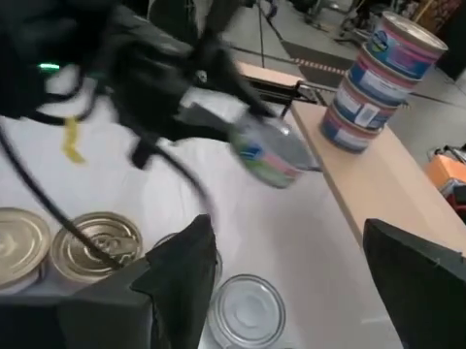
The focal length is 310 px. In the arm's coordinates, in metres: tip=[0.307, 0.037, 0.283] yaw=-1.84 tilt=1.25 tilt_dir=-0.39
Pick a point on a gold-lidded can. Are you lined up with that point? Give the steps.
Gold-lidded can: at (111, 231)
Spot straight below the gripper: below the image
Offset right in the image ≈ -0.109 m
Offset up in the image ≈ 0.153 m
Image right, in the arm's axes = (cos(yaw), sin(yaw)) = (cos(-1.84), sin(-1.84)) = (-0.266, -0.964)
Image up, in the arm's axes = (-sin(yaw), cos(yaw)) = (0.964, -0.266)
Move = offset right × image right + offset up × image up = -0.109 × (-0.266, -0.964) + 0.153 × (0.964, -0.266) = (0.176, 0.064) m
Goal = tip + move = (0.307, 0.037) + (0.176, 0.064) = (0.483, 0.101) m
Length of the move = √(0.176² + 0.064²) = 0.187 m
Lined up (within 0.02 m)? 0.187 ≥ 0.02, so no
